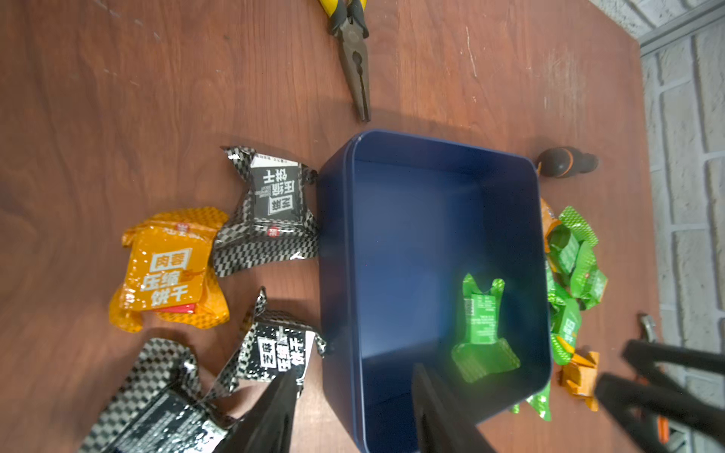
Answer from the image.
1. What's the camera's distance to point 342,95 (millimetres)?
Roughly 211 mm.
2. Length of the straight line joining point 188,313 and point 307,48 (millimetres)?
Roughly 196 mm.
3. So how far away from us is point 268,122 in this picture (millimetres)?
Roughly 183 mm.
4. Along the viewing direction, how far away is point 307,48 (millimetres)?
Roughly 201 mm.
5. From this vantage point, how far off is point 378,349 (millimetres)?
Roughly 207 mm.
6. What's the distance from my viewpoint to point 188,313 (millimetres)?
Roughly 142 mm.
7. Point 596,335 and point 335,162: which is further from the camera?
Point 596,335.
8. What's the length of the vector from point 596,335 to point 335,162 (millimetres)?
Roughly 447 mm.
